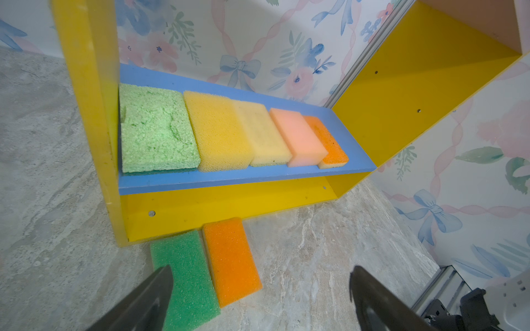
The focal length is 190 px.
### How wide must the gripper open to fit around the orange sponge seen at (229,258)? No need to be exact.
Roughly 7 centimeters.

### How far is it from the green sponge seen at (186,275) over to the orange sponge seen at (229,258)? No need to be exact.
Roughly 7 centimeters.

